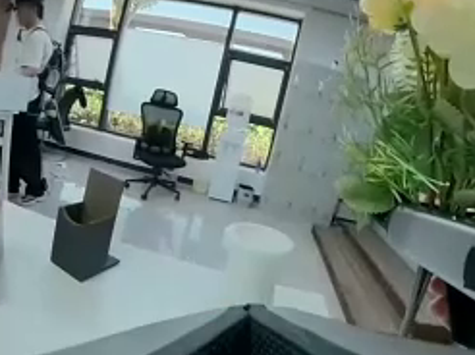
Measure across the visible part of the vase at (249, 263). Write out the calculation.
Physical size ≈ 5.0 cm
Endpoints: (226, 263), (284, 263)
Size in the image = 284 - 226 = 58 px
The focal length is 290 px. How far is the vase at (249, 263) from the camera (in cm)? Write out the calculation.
Depth = focal length × physical size / size in the image = 290 × 5.0 / 58 = 25.0 cm
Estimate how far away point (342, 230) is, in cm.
299.9
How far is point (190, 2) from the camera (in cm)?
368.6
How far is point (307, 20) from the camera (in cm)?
344.1
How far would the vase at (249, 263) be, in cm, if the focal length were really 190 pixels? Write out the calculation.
Depth = focal length × physical size / size in the image = 190 × 5.0 / 58 = 16.4 cm
